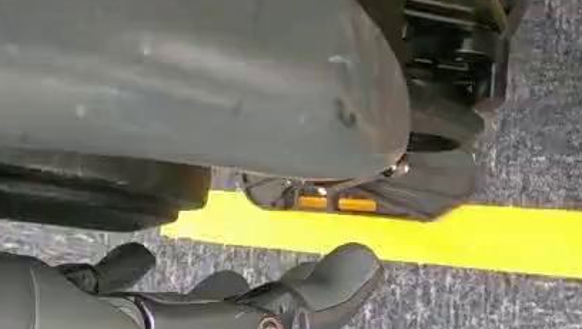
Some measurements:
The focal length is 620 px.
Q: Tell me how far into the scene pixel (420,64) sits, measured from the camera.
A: 26.1 cm
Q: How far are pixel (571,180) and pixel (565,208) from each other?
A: 2.9 cm
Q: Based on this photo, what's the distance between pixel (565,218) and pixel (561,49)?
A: 17.4 cm
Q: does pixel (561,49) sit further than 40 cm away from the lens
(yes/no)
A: yes
